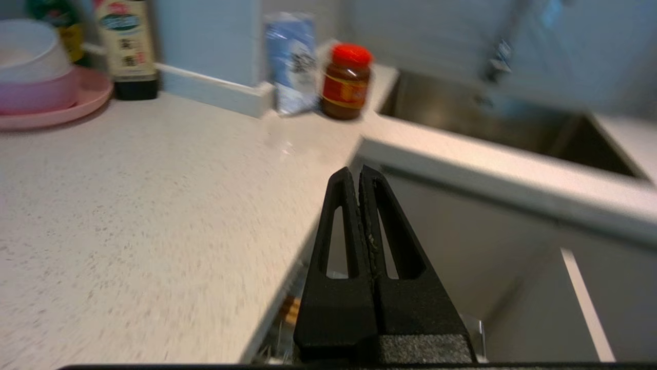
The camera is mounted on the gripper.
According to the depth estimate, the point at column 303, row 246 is 34.0 cm from the camera.
